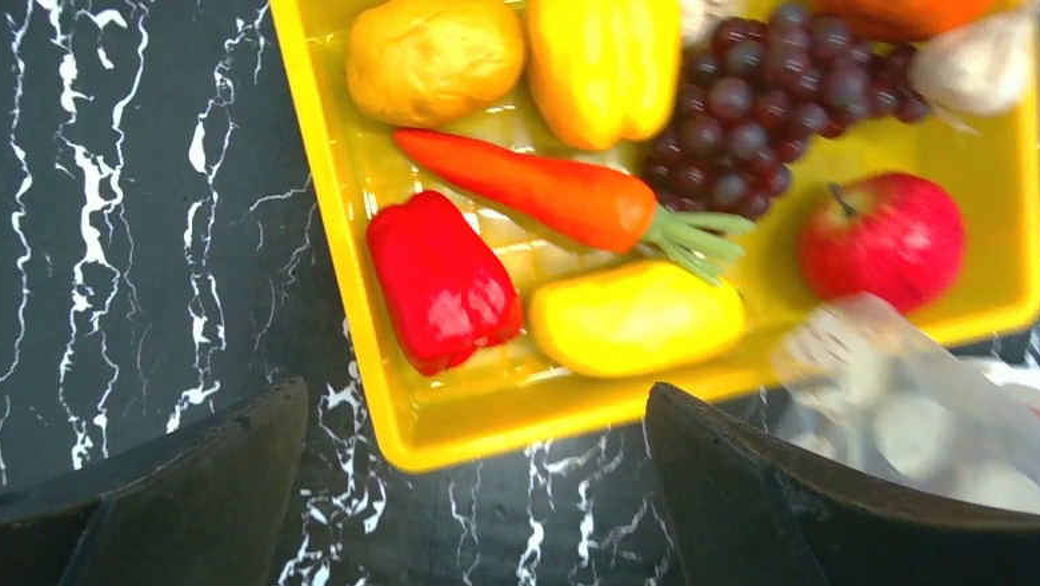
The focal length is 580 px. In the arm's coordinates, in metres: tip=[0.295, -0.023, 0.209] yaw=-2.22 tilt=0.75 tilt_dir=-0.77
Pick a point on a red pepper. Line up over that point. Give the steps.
Red pepper: at (452, 299)
Where the gripper would land: (447, 328)
Gap right in the picture ≈ 0.003 m
Gap up in the picture ≈ 0.013 m
Picture right, in the arm's axes = (cos(yaw), sin(yaw)) = (cos(-2.22), sin(-2.22)) = (-0.605, -0.797)
Picture up, in the arm's axes = (-sin(yaw), cos(yaw)) = (0.797, -0.605)
Move = gap right · picture right + gap up · picture up = 0.003 · (-0.605, -0.797) + 0.013 · (0.797, -0.605) = (0.009, -0.010) m
New position = tip + move = (0.295, -0.023) + (0.009, -0.010) = (0.304, -0.033) m
Distance to move = √(0.009² + (-0.010)²) = 0.013 m
Lined up already (within 0.02 m)? 0.013 < 0.02, so yes
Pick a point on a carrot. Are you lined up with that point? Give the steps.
Carrot: at (594, 203)
Where the gripper would land: (447, 328)
Gap right in the picture ≈ 0.075 m
Gap up in the picture ≈ 0.060 m
Picture right, in the arm's axes = (cos(yaw), sin(yaw)) = (cos(-2.22), sin(-2.22)) = (-0.605, -0.797)
Picture up, in the arm's axes = (-sin(yaw), cos(yaw)) = (0.797, -0.605)
Move = gap right · picture right + gap up · picture up = 0.075 · (-0.605, -0.797) + 0.060 · (0.797, -0.605) = (0.002, -0.096) m
New position = tip + move = (0.295, -0.023) + (0.002, -0.096) = (0.297, -0.119) m
Distance to move = √(0.002² + (-0.096)²) = 0.096 m
Lined up (within 0.02 m)? 0.096 ≥ 0.02, so no
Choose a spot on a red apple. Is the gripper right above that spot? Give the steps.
Red apple: at (883, 232)
Where the gripper would land: (447, 328)
Gap right in the picture ≈ 0.221 m
Gap up in the picture ≈ 0.047 m
Picture right, in the arm's axes = (cos(yaw), sin(yaw)) = (cos(-2.22), sin(-2.22)) = (-0.605, -0.797)
Picture up, in the arm's axes = (-sin(yaw), cos(yaw)) = (0.797, -0.605)
Move = gap right · picture right + gap up · picture up = 0.221 · (-0.605, -0.797) + 0.047 · (0.797, -0.605) = (-0.096, -0.205) m
New position = tip + move = (0.295, -0.023) + (-0.096, -0.205) = (0.199, -0.228) m
Distance to move = √((-0.096)² + (-0.205)²) = 0.226 m
Lined up (within 0.02 m)? 0.226 ≥ 0.02, so no
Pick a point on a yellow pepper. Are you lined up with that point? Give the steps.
Yellow pepper: at (604, 43)
Where the gripper would land: (447, 328)
Gap right in the picture ≈ 0.072 m
Gap up in the picture ≈ 0.130 m
Picture right, in the arm's axes = (cos(yaw), sin(yaw)) = (cos(-2.22), sin(-2.22)) = (-0.605, -0.797)
Picture up, in the arm's axes = (-sin(yaw), cos(yaw)) = (0.797, -0.605)
Move = gap right · picture right + gap up · picture up = 0.072 · (-0.605, -0.797) + 0.130 · (0.797, -0.605) = (0.060, -0.136) m
New position = tip + move = (0.295, -0.023) + (0.060, -0.136) = (0.355, -0.159) m
Distance to move = √(0.060² + (-0.136)²) = 0.149 m
Lined up (within 0.02 m)? 0.149 ≥ 0.02, so no
